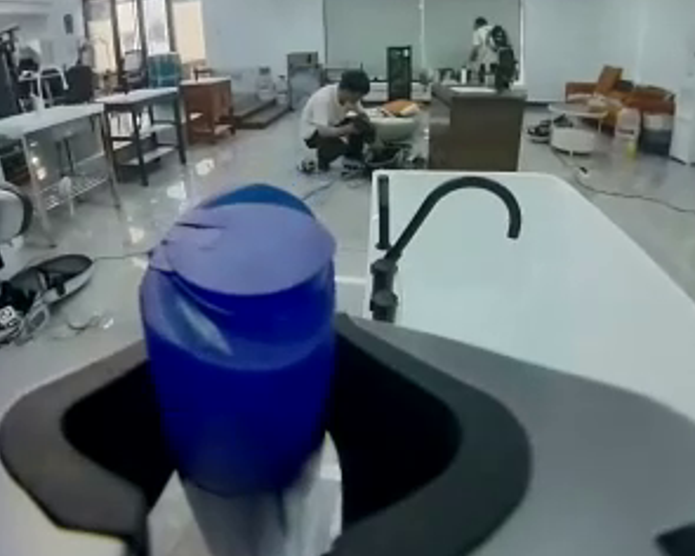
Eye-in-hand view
**Question:** From the viewpoint of this shot, is the spot at pixel x=62, y=149 under 1.2 m away? Yes or no?
**Answer:** No.

**Question:** Along the viewing direction, how far away is the spot at pixel x=78, y=213?
**Answer:** 2.12 m.

**Question:** Give me the range from the camera to the spot at pixel x=257, y=10.
**Answer:** 3.75 m.

**Question:** Depth of the spot at pixel x=274, y=17 minus depth of the spot at pixel x=488, y=250?
**Answer:** 2.38 m.

**Question:** Determine whether the spot at pixel x=232, y=57 or the spot at pixel x=564, y=253 is closer to the camera.
**Answer:** The spot at pixel x=564, y=253.

